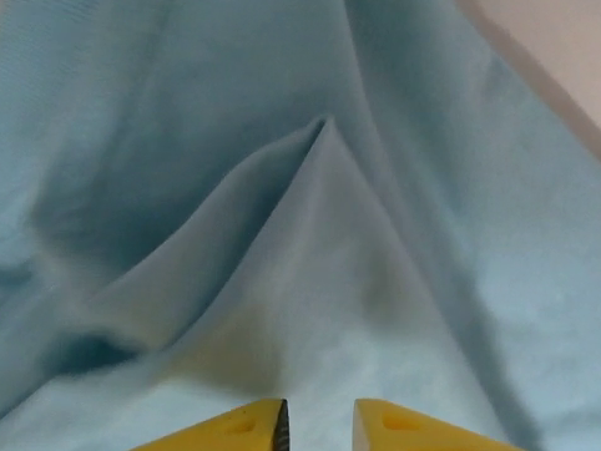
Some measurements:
I'd like the distance from the camera to the spot at pixel 283,13. A rough figure will do. 11 centimetres
Estimate depth: the spot at pixel 570,207. A rough figure will do. 13 centimetres
Can you tell how far the spot at pixel 321,177 is from the camera? A rough figure will do. 11 centimetres
What's the z-distance of the spot at pixel 106,109 from the camera? A rough figure will do. 11 centimetres
How far is the spot at pixel 570,207 away from the spot at pixel 321,177? A rough figure will do. 7 centimetres
Tell me how far into the scene the spot at pixel 191,285 sits, measured from the camera. A rough figure will do. 12 centimetres
How far off is the spot at pixel 402,335 from whoever took this picture? A rough figure will do. 13 centimetres
What's the distance to the spot at pixel 233,391 from the camera position? A rough figure will do. 12 centimetres
